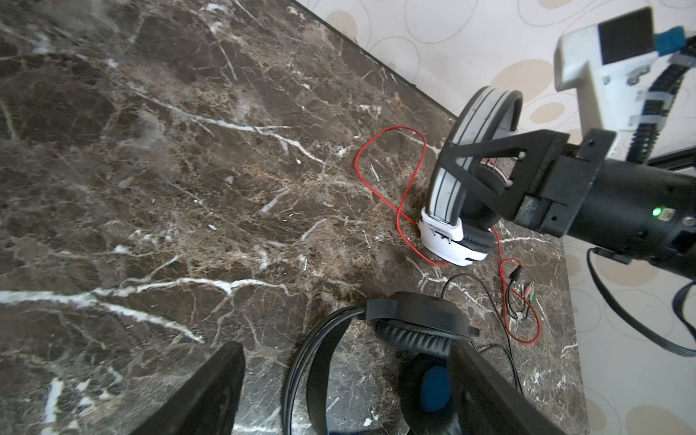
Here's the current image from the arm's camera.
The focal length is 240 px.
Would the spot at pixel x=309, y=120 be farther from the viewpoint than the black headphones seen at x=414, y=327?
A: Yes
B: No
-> A
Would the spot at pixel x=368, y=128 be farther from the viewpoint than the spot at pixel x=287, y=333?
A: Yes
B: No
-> A
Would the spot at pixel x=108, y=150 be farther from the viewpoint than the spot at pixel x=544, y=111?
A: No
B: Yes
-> A
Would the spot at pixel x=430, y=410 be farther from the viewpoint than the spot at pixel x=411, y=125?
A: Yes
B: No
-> B
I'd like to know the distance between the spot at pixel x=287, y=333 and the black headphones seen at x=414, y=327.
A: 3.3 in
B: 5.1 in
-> B
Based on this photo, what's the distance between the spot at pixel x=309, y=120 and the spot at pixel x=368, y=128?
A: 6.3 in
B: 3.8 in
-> B
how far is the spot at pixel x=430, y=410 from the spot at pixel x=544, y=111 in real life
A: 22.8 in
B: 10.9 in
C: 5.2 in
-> A
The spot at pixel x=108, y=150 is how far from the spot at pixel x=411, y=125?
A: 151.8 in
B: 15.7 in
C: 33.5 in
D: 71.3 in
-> B
